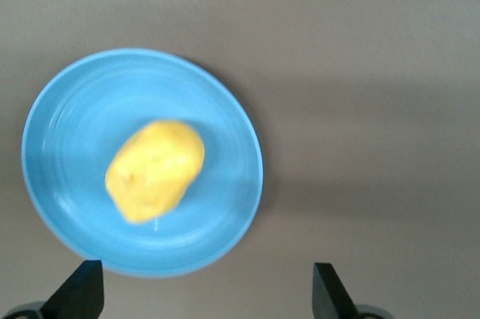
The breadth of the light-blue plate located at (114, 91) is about 0.197 m.
